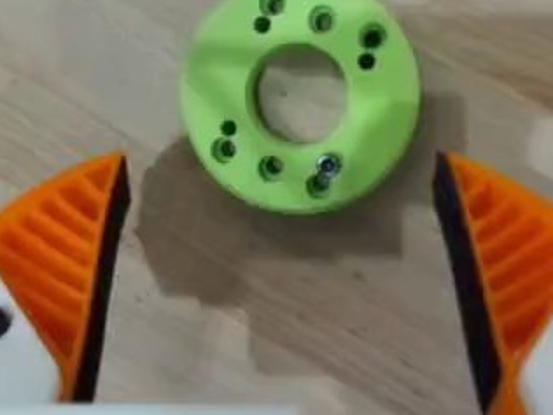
Depth comparison of the spot at pixel x=468, y=403 and the spot at pixel x=354, y=51: the farther is the spot at pixel x=468, y=403.
In this image, the depth of the spot at pixel x=258, y=303 is roughly 10.7 inches.
The estimated depth of the spot at pixel x=378, y=233 from the camera is 10.3 inches.
